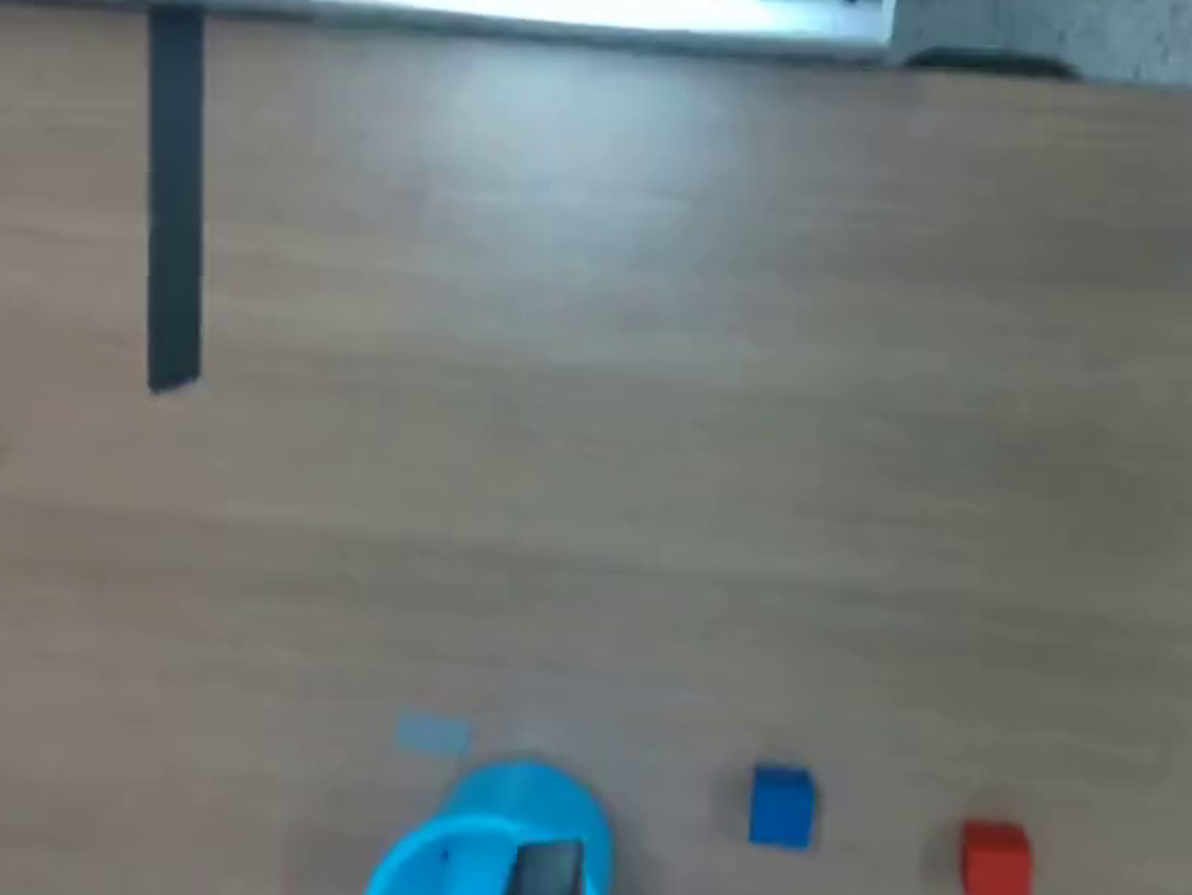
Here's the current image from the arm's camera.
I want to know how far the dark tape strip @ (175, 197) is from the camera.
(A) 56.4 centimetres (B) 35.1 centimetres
A

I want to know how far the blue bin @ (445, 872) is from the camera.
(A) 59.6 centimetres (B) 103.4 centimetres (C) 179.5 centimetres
A

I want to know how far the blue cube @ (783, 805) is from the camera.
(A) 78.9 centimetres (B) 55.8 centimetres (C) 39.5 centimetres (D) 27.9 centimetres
B

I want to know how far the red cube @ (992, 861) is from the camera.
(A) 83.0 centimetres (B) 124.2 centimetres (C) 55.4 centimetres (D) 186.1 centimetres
C

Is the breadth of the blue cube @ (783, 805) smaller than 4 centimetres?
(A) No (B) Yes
B

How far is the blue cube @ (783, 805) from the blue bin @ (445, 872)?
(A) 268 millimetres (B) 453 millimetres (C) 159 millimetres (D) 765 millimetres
C

